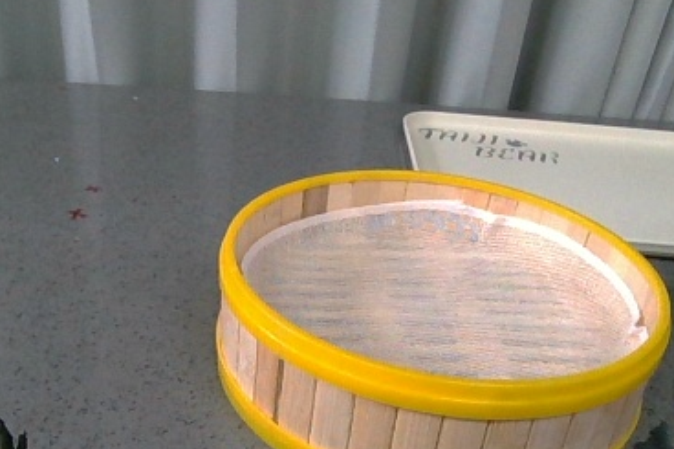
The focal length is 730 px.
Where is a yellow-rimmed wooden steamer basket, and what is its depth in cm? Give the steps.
Pixel: (396, 429)
Opposite edges: (222, 291), (643, 390)
Size in pixels = sqrt((643 - 222)^2 + (390 - 291)^2) = 432 px
Real size ≈ 18.2 cm
Depth = focal length * real size / size in pixels = 730 * 18.2 / 432 = 30.8 cm
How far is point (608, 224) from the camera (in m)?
0.562
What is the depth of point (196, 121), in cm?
71.6
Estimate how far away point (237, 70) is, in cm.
78.8
